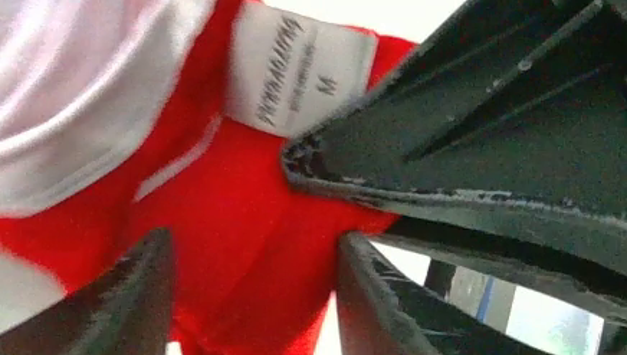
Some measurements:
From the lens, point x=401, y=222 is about 15.0 cm away.
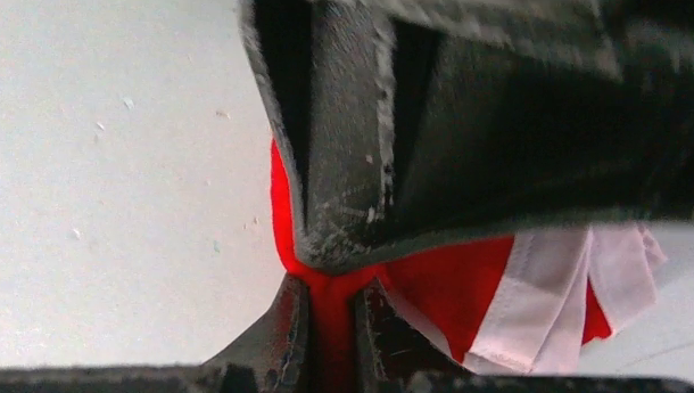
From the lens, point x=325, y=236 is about 10.9 cm away.
